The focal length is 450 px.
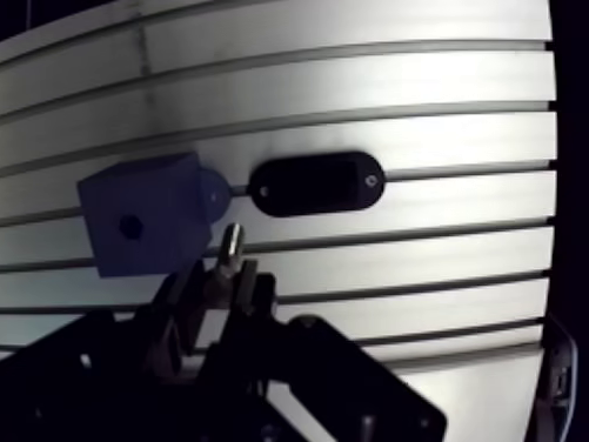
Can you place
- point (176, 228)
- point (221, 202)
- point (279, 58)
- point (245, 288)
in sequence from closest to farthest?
point (245, 288) → point (176, 228) → point (279, 58) → point (221, 202)

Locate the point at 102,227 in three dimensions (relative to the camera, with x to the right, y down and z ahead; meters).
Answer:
(-0.130, 0.004, 0.286)

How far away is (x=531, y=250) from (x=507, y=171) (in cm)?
7.2

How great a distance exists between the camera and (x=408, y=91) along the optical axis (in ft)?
1.020

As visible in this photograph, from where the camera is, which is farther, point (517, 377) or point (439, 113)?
point (517, 377)

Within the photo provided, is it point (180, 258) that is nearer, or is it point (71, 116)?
point (180, 258)

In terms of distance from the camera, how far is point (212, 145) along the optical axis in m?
0.334

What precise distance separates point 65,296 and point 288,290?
0.216 metres

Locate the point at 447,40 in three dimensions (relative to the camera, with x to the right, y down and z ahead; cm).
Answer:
(11.3, -13.5, 30.4)

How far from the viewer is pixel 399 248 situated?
349 mm

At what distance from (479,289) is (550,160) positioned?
0.124m

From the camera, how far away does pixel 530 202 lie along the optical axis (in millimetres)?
328

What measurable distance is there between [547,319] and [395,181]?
0.201 meters

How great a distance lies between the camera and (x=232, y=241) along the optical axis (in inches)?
7.58

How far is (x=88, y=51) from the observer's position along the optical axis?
0.316 m

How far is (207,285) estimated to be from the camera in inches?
6.58

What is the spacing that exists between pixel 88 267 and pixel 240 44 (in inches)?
9.19

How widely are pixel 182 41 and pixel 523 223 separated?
12.03 inches

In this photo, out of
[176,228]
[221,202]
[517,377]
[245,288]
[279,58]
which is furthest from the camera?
[517,377]

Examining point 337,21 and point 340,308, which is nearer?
point 337,21

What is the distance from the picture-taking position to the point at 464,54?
0.981ft

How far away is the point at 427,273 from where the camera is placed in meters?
0.353

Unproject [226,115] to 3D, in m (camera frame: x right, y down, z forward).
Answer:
(-0.051, -0.078, 0.326)
